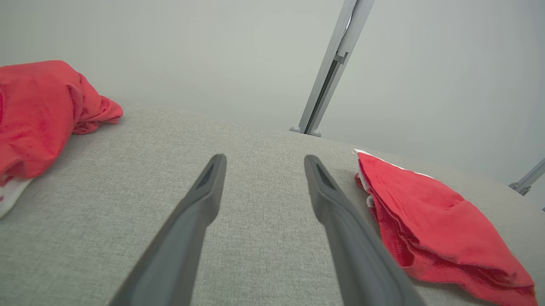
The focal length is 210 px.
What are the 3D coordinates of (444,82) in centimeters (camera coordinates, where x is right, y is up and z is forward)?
(55.2, 20.7, 64.5)

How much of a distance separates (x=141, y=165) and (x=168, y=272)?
21.1 centimetres

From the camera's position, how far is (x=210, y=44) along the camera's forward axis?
566 mm

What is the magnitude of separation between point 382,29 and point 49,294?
0.76 meters

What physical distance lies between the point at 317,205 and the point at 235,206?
14.5 cm

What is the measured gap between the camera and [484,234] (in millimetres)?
206

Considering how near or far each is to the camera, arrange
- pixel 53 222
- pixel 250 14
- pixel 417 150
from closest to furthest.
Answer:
pixel 53 222 → pixel 250 14 → pixel 417 150

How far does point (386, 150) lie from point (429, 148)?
167 millimetres

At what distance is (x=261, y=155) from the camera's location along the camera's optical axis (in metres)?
0.30

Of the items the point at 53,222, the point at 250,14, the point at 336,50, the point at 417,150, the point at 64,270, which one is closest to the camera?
the point at 64,270

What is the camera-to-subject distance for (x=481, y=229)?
8.28 inches

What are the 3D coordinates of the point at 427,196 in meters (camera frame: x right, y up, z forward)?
(0.186, -0.060, 0.244)

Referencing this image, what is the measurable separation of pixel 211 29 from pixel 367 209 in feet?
1.84

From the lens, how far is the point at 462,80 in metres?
0.64

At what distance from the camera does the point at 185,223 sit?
67mm

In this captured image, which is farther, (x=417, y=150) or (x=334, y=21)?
(x=417, y=150)

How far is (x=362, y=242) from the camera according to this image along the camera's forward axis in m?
0.06

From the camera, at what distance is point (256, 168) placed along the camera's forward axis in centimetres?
27.0

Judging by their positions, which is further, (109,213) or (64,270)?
(109,213)

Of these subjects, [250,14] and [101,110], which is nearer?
[101,110]

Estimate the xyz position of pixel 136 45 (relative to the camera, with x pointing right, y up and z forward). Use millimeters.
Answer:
(-373, 281, 559)

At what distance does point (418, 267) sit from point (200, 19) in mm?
644

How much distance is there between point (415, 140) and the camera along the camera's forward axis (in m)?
0.76
